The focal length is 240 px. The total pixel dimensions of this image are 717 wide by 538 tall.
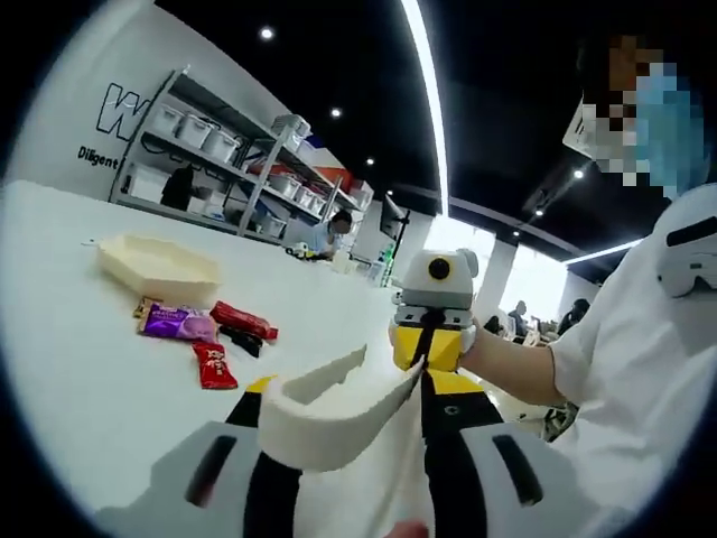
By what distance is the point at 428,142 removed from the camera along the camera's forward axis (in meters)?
3.19

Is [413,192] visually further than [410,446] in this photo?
Yes

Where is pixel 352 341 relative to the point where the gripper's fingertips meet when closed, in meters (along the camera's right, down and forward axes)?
(-0.015, 0.062, 0.231)

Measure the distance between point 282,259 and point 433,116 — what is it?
2214 millimetres

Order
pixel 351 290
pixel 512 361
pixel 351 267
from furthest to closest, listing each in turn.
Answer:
pixel 351 267, pixel 351 290, pixel 512 361

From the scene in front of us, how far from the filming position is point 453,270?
0.23 meters

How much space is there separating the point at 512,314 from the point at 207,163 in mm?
5507

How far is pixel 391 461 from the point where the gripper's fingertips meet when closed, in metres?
0.09

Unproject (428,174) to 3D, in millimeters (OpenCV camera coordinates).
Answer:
(1277, -1858, 4294)

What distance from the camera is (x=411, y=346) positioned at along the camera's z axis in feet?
0.48

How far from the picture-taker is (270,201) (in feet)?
10.42

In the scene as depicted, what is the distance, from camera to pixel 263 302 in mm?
367

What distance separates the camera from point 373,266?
1335 mm

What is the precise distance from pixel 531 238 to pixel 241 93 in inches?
240.99

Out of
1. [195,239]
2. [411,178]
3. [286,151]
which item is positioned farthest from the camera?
[411,178]

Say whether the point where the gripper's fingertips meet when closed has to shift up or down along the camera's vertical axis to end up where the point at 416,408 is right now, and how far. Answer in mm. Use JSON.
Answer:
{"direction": "down", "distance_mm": 97}

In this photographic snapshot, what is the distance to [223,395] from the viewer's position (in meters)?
0.13

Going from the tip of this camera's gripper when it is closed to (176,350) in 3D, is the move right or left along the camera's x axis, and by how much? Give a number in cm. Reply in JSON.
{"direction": "left", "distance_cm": 15.5}

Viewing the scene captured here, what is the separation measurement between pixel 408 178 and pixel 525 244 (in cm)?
332.6

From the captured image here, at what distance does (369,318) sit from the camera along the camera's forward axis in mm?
537

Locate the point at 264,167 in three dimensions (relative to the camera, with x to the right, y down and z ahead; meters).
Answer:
(-1.062, -1.085, 2.225)

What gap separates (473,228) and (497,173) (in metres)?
2.36

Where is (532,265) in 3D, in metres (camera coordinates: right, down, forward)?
(4.113, -0.086, 4.703)

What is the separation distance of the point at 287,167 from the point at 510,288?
5227 millimetres

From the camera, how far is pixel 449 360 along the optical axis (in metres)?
0.14

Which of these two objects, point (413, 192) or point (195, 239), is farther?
point (413, 192)

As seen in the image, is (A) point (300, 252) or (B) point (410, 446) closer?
(B) point (410, 446)
